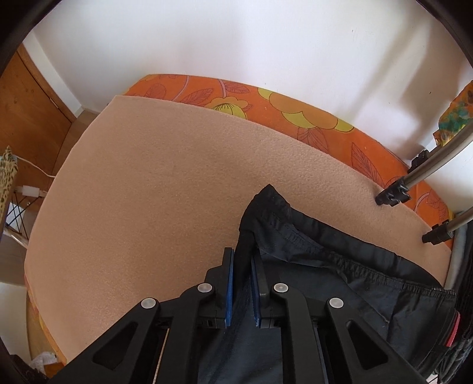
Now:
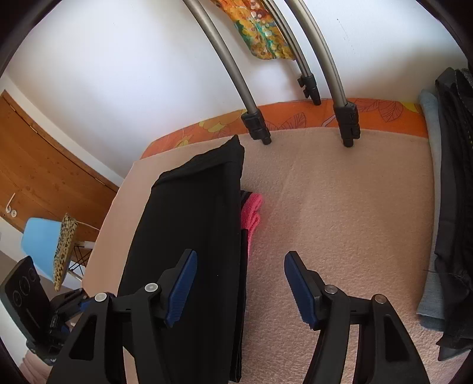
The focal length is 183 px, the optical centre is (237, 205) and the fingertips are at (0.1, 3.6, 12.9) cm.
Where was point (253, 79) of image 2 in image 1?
[383, 110]
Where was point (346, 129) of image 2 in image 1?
[434, 237]
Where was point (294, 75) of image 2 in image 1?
[415, 141]
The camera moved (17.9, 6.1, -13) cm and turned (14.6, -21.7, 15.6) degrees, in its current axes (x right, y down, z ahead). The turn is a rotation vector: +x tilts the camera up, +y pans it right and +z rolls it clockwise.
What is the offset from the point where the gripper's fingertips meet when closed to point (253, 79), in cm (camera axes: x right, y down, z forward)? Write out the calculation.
Same point in image 1: (383, 110)
Lens distortion: too large to triangulate
Depth by eye ≈ 24.6 cm
Right of the camera ≈ 2.5 cm
Down from the camera ≈ -20.6 cm
Offset = (right, down, depth) − fingertips = (2.5, -20.6, 24.6) − (0.1, 3.6, 12.9) = (2.4, -24.2, 11.7) cm
Would the fingertips close on that exact spot? no
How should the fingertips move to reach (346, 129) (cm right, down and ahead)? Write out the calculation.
Same point in image 1: (434, 237)
Lens distortion: too large to triangulate
Depth by eye ≈ 14.7 cm
Right of the camera ≈ 10.9 cm
Down from the camera ≈ -7.6 cm
Offset = (right, down, depth) − fingertips = (10.9, -7.6, 14.7) − (0.1, 3.6, 12.9) = (10.8, -11.2, 1.8) cm
Would the fingertips close on that exact spot? no
